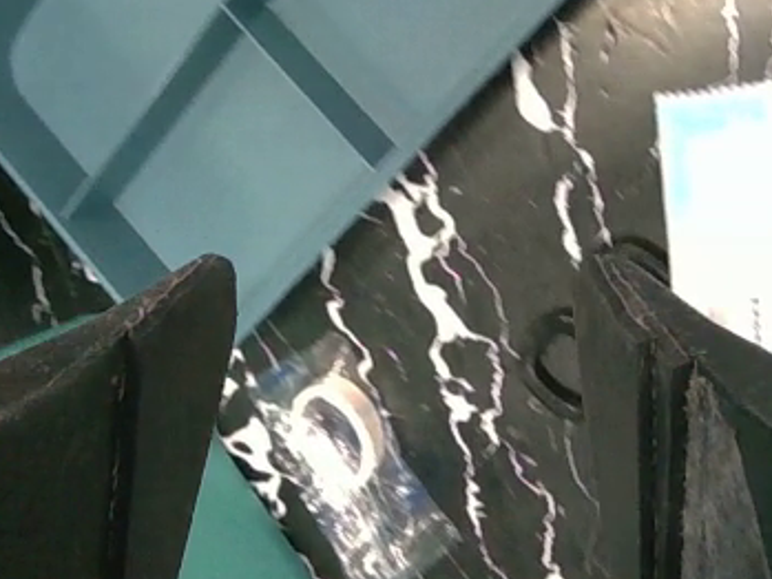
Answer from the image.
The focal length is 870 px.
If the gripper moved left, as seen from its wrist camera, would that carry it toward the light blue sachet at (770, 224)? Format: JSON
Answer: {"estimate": "no"}
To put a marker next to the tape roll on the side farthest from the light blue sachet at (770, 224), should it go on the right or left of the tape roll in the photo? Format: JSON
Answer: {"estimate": "left"}
